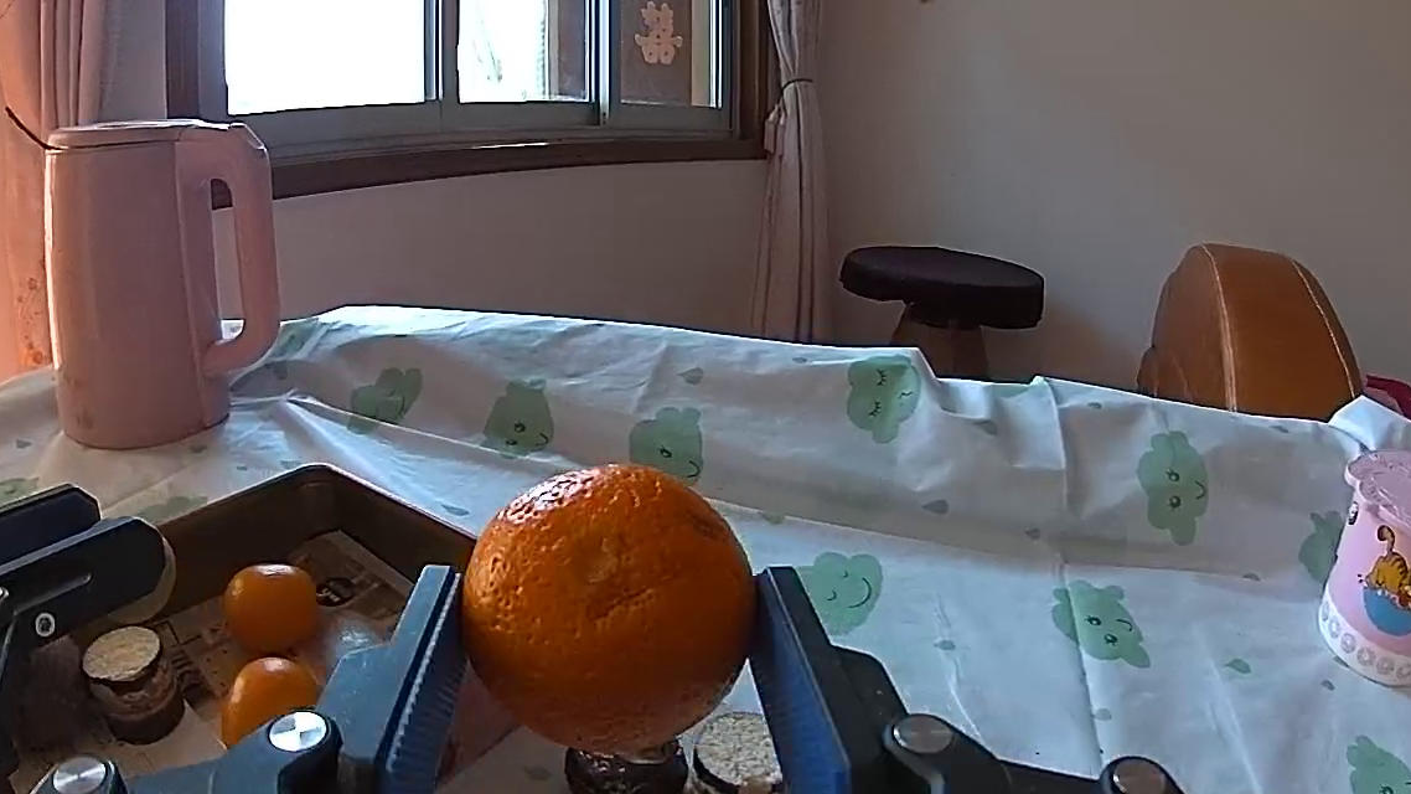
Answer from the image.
Width of the large orange at pixel [610, 583] greater than 7 cm? Write 1 for yes and 0 for no.

0

how far away is the large orange at pixel [610, 583] from the camera in this shot
A rough figure will do. Tell me briefly.

The z-distance from the camera to the large orange at pixel [610, 583] is 10 cm.

